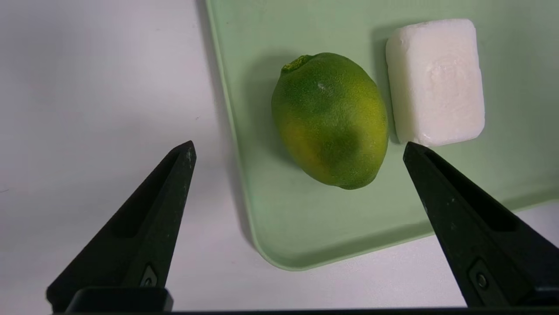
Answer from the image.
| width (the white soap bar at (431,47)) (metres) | 0.06 |
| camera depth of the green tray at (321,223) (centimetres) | 21 |
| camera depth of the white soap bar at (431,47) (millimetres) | 190 |
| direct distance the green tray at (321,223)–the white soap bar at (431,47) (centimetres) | 15 |
